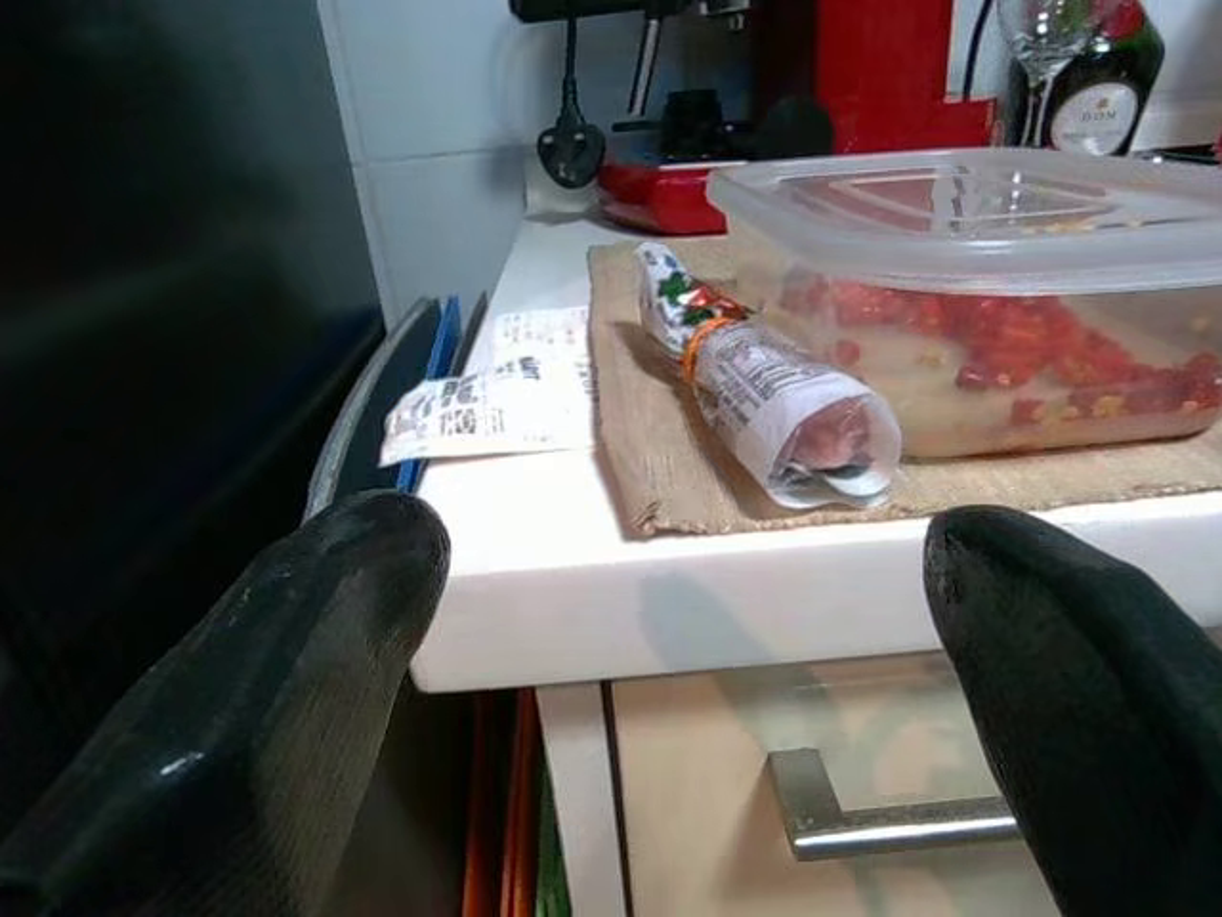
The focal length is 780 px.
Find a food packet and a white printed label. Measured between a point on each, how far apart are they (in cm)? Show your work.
Food packet: at (812, 434), depth ≈ 18.4 cm
White printed label: at (1096, 115), depth ≈ 58.0 cm
Difference in the image plane ≈ 40.7 cm
Depth difference = 58.0 − 18.4 = 39.6 cm
Straight-line distance = √(difference in the image plane² + depth difference²) = √(40.7² + 39.6²) = 56.8 cm
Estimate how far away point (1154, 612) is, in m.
0.068
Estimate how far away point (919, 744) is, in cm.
22.9
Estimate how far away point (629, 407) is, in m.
0.254
